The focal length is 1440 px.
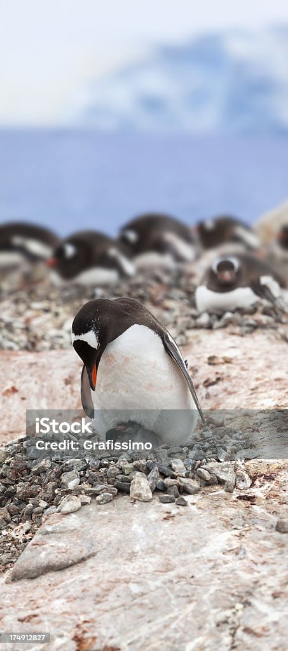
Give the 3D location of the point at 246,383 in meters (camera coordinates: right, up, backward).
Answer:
(0.73, -0.41, -10.13)

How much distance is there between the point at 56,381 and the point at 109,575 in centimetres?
584

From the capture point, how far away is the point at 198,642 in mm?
4687

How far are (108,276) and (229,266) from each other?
187 inches

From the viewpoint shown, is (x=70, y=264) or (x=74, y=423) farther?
(x=70, y=264)

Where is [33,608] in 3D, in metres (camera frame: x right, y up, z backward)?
(-0.41, -1.04, -5.29)

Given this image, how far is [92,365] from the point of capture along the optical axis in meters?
7.16

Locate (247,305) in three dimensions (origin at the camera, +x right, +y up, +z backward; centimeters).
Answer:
(96, 19, -1335)

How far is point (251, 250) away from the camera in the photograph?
22312 millimetres

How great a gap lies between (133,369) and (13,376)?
4319 millimetres

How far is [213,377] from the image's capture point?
34.2ft

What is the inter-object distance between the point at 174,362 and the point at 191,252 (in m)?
13.9

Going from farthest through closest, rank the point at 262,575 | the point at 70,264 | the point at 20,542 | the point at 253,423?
1. the point at 70,264
2. the point at 253,423
3. the point at 20,542
4. the point at 262,575

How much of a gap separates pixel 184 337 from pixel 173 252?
842 centimetres

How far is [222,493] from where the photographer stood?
21.4 ft

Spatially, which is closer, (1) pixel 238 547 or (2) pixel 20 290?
(1) pixel 238 547

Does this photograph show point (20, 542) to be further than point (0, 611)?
Yes

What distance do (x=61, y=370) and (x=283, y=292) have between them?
3.90 meters

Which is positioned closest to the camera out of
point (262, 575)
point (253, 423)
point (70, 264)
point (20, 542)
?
point (262, 575)

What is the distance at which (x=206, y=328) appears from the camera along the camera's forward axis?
502 inches

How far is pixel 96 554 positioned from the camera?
5.70 meters

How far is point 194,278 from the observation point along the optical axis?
63.2 ft

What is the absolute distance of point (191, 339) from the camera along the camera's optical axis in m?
12.2
